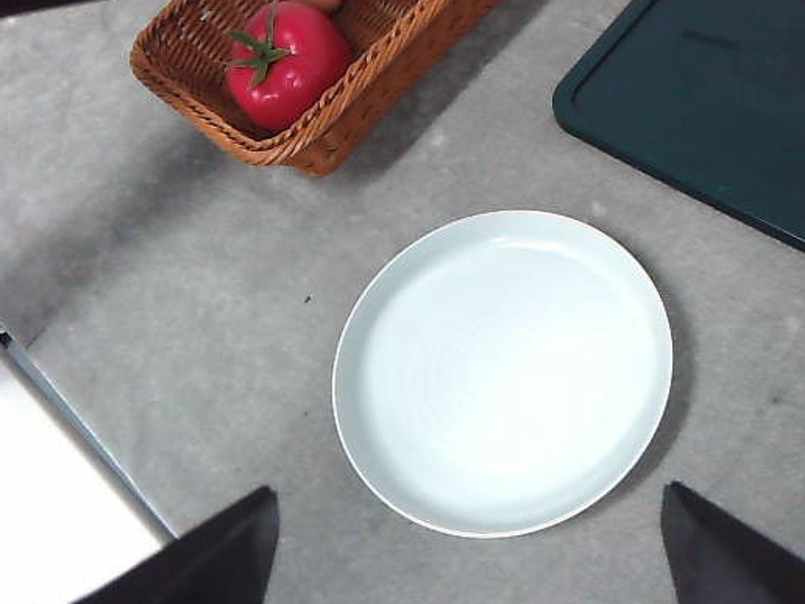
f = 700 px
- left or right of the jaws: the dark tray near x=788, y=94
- Right
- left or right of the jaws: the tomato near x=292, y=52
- Left
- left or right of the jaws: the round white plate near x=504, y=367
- Right
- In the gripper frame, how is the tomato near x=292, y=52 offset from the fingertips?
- 11 cm left; 8 cm up; 39 cm forward
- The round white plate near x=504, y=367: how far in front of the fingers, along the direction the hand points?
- 25 cm
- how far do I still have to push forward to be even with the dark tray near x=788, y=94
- 32 cm
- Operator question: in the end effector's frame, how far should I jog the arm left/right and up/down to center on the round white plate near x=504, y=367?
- 2 cm right; 8 cm down
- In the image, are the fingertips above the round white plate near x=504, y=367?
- No
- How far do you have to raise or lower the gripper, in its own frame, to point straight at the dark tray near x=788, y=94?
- 6 cm up
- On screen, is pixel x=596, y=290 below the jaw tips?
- No
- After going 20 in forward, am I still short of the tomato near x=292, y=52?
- No
